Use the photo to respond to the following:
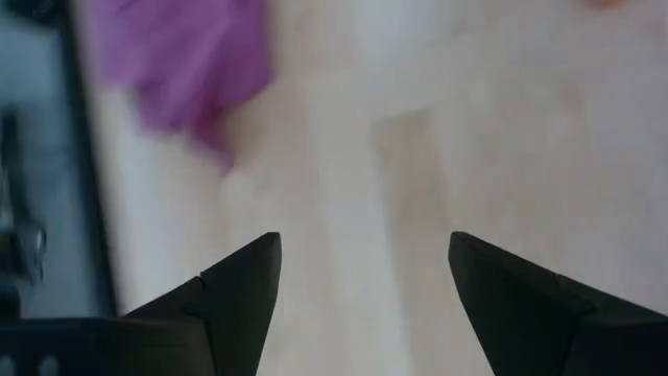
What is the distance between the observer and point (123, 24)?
11.62 inches

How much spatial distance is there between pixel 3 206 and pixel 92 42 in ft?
0.684

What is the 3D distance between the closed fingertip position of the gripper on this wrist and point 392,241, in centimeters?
15.6

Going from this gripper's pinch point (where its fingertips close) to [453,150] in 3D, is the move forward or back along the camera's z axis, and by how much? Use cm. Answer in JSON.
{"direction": "forward", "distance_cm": 13.4}

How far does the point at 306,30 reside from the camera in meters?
0.281

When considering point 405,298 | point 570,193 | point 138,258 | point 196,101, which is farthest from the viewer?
point 138,258

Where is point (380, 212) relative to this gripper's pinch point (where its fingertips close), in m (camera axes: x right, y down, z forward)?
(0.024, -0.003, 0.154)

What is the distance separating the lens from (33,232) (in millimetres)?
374

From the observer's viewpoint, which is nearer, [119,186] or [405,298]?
[405,298]

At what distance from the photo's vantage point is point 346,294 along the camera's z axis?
0.275 metres

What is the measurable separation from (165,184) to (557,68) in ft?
1.131

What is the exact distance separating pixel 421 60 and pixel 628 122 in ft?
0.452

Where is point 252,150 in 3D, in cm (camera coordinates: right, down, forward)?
(-7.6, -3.6, 30.2)

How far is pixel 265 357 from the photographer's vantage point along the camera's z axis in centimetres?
30.2

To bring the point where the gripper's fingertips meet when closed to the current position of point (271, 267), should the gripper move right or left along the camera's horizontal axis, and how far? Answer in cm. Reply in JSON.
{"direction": "left", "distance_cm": 2.8}

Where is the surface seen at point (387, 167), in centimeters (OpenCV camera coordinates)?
(3.9, -1.8, 26.1)

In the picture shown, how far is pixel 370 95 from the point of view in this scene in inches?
10.40

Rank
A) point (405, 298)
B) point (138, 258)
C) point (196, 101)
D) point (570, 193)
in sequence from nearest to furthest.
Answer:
point (570, 193) → point (405, 298) → point (196, 101) → point (138, 258)

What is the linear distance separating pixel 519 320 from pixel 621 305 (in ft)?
0.060

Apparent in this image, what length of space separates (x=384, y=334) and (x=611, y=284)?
156 millimetres

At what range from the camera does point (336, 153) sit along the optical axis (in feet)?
0.902

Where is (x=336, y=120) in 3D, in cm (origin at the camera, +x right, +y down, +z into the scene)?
(0.0, -5.7, 27.4)

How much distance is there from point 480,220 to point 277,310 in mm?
185

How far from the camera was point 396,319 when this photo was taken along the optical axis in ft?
0.857

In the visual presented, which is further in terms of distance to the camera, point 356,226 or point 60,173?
point 60,173

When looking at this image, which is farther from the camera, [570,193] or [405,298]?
[405,298]

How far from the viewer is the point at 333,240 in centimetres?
27.7
